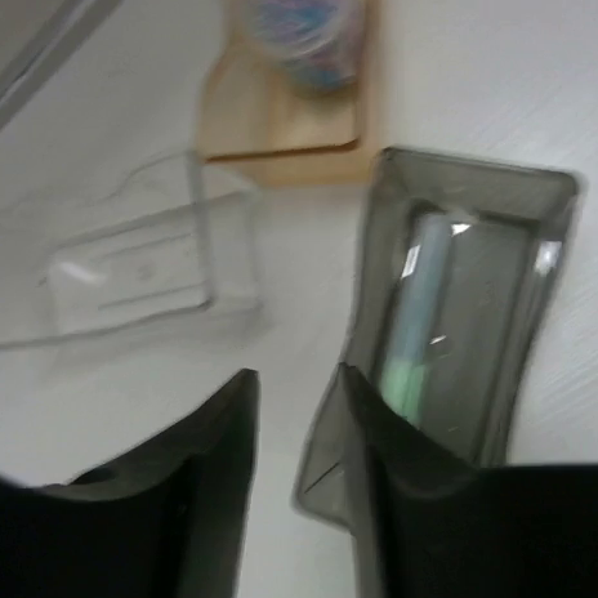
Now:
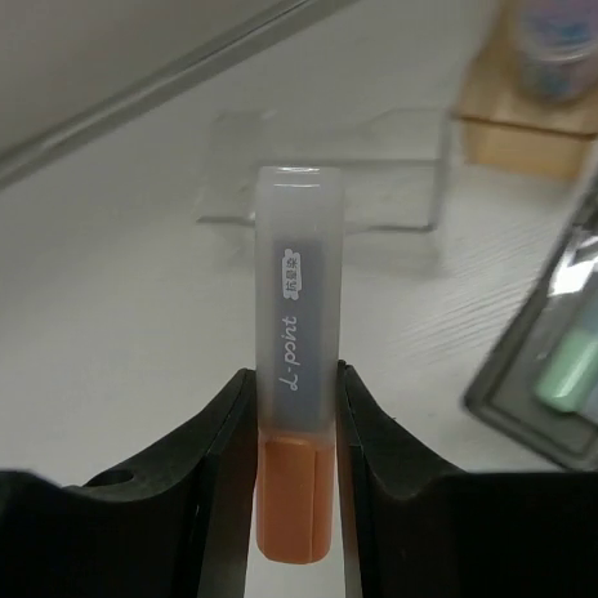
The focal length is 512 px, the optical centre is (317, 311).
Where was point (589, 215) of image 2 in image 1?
[404, 214]
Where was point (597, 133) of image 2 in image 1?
[356, 140]
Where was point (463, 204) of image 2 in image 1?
[270, 236]
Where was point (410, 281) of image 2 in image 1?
[239, 340]
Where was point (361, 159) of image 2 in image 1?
[153, 212]
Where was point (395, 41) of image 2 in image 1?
[152, 64]
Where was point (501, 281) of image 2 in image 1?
[333, 315]
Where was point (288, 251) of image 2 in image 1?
moved
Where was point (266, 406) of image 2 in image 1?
moved
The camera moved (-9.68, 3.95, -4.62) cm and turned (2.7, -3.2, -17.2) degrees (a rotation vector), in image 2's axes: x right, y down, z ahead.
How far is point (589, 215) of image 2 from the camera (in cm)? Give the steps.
In image 1: (404, 214)
Lens distortion: small
With the camera's turn undone = (404, 214) rotated by (-2.7, 3.2, 17.2) degrees = (454, 272)
Shift in x = 454 - 589 = -135 px
Pixels from centre = 454 - 317 = 137 px
Depth = (focal length * move right - pixels from centre * move ahead) / shift = (512 * (-9.68) - 137 * (-4.62)) / (-135) = (-4956.16 - (-632.94)) / (-135) = -4323.22 / (-135) = 32.0 cm
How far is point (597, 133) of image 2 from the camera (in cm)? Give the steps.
In image 1: (356, 140)
Lens distortion: small
With the camera's turn undone = (356, 140) rotated by (-2.7, 3.2, 17.2) degrees = (429, 188)
Shift in x = 429 - 597 = -168 px
Pixels from centre = 429 - 317 = 112 px
Depth = (focal length * move right - pixels from centre * move ahead) / shift = (512 * (-9.68) - 112 * (-4.62)) / (-168) = (-4956.16 - (-517.44)) / (-168) = -4438.72 / (-168) = 26.4 cm
